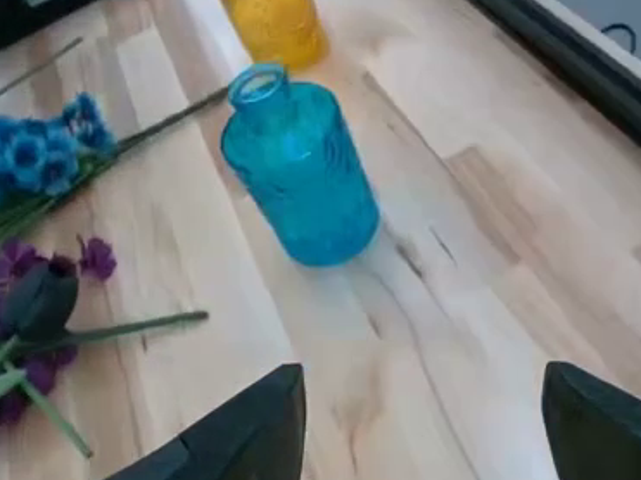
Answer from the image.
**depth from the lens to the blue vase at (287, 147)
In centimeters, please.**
27.0 centimeters

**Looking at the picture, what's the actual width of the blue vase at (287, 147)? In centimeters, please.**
5.9 centimeters

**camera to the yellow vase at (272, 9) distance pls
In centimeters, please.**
40.1 centimeters

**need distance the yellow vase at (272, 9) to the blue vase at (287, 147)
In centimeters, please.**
19.1 centimeters

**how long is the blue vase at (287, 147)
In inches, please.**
4.5 inches

